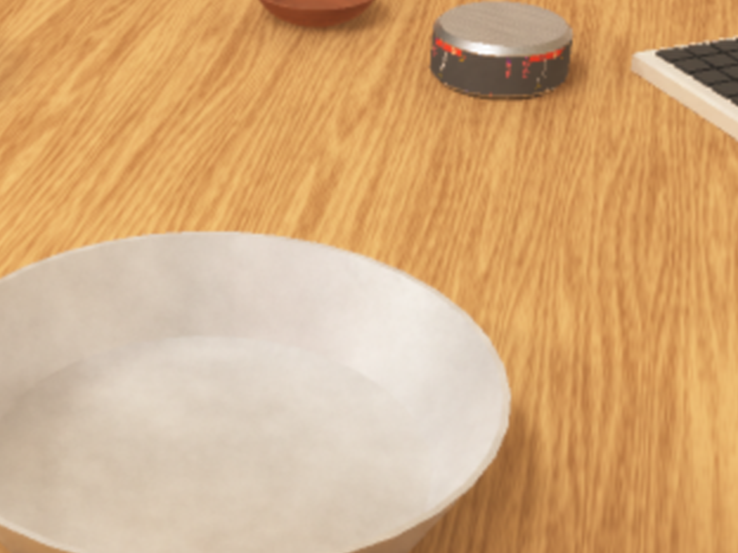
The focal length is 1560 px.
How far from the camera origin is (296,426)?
0.666 m

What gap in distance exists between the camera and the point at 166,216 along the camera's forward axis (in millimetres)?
832

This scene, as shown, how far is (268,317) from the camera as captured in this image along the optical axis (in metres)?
0.724

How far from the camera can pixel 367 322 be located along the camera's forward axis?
27.80 inches

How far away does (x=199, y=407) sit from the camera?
26.54 inches

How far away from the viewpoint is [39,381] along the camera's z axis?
0.684 m

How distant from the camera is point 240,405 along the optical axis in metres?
0.677

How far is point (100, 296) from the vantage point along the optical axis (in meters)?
0.709

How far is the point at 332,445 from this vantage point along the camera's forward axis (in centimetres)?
65.6
